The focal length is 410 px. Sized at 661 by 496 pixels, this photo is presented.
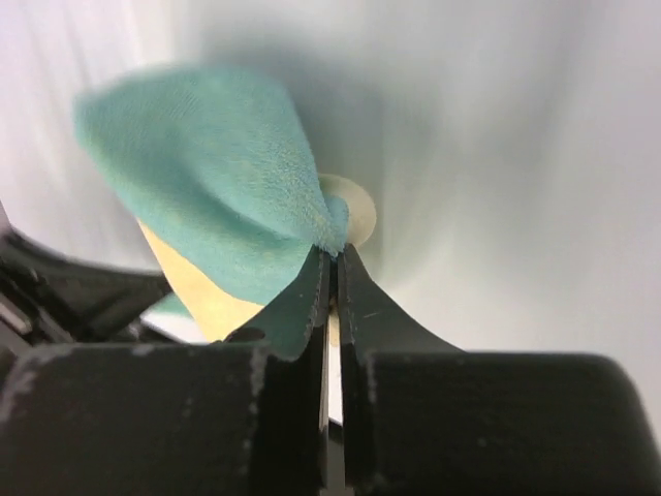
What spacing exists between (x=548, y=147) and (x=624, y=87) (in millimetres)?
34

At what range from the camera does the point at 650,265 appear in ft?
0.546

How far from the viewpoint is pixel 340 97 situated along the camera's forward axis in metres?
0.219

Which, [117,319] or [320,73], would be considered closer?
[320,73]

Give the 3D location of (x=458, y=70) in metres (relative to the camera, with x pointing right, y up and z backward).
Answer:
(0.057, 0.084, -0.185)

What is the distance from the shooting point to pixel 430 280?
22.4cm

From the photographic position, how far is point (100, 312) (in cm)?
29.0

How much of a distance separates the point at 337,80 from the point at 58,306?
24.8 cm

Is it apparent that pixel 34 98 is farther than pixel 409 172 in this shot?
Yes

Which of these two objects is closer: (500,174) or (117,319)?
(500,174)

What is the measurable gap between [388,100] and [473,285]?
0.109 metres

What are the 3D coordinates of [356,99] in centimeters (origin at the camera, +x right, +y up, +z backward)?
(0.9, 8.1, -21.5)

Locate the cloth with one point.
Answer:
[206,176]

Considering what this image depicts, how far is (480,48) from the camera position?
6.97 inches

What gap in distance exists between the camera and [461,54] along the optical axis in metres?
0.182

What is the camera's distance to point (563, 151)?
171 mm

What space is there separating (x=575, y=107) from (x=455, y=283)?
3.99 inches

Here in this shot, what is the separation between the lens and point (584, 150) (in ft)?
0.548
